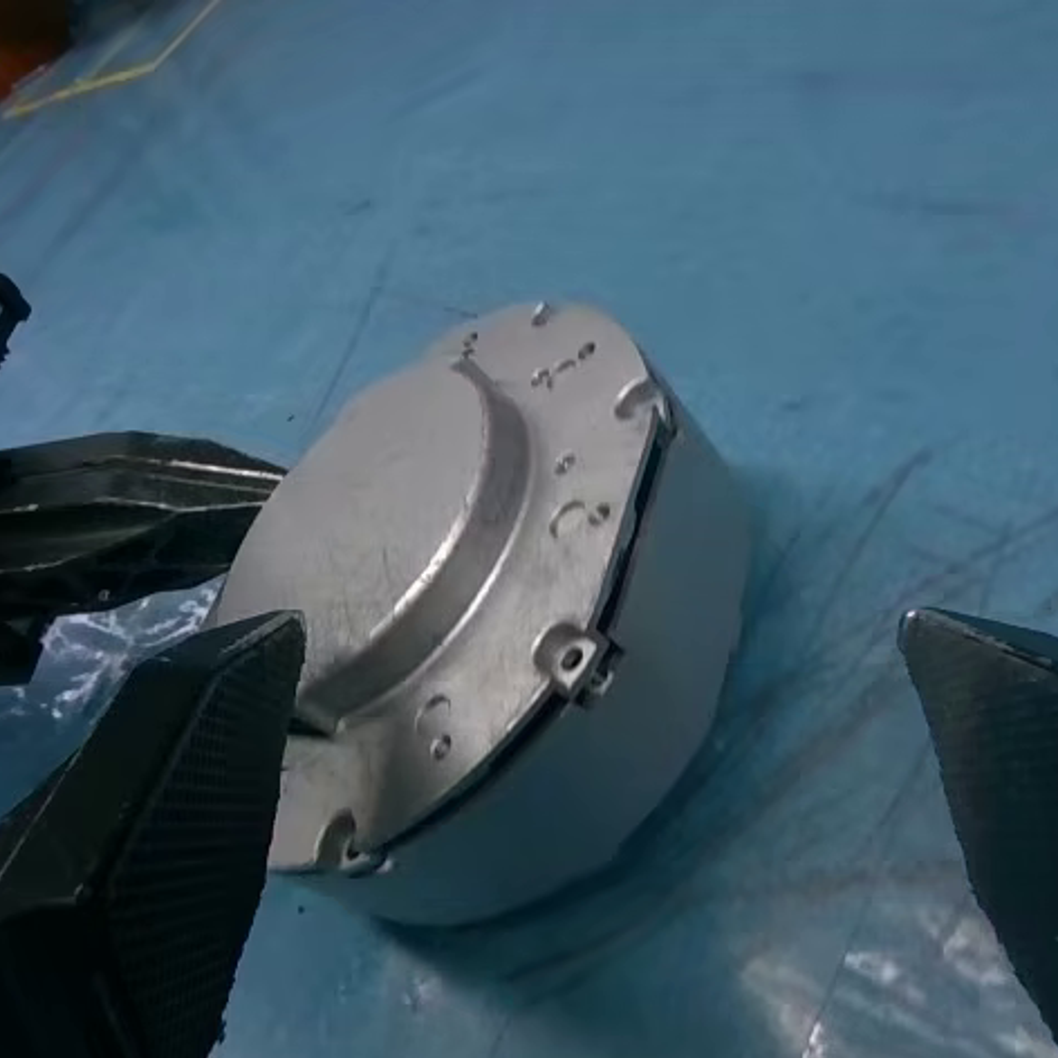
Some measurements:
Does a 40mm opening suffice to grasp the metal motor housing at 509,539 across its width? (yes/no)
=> no
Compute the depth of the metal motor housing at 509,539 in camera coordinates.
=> 4.4in
